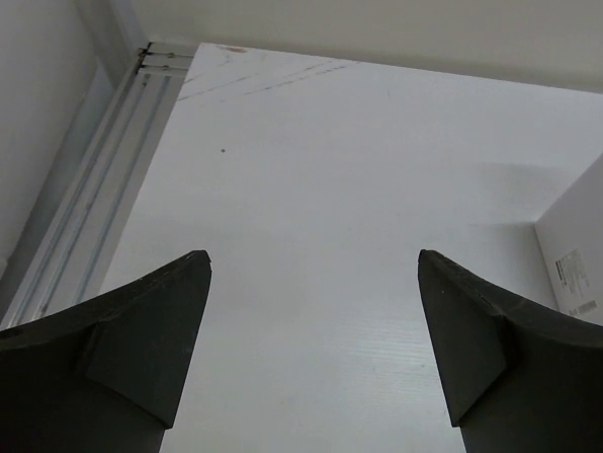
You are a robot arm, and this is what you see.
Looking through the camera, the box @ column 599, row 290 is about 36 cm away.
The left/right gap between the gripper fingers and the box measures 26 cm to the right.
